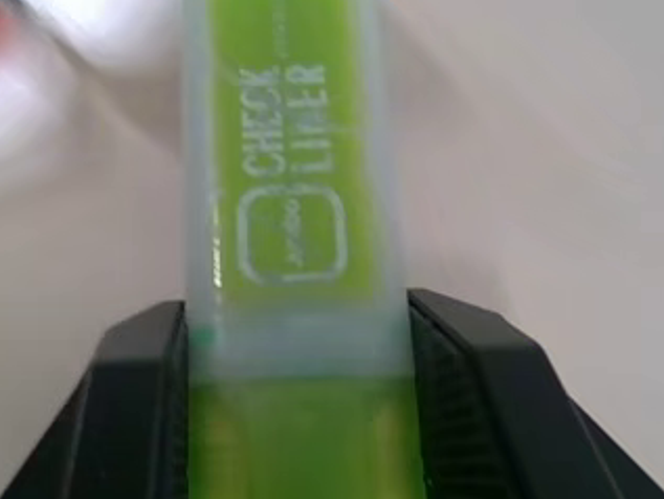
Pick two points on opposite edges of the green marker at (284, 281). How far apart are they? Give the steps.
Actual span ~ 2.3 cm
Edges: (190, 282), (402, 281)
Apparent span = sqrt((402 - 190)**2 + (282 - 281)**2) = 212 px
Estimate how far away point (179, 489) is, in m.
0.070
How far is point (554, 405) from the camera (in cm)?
6.8
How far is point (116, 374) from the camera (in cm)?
7.3
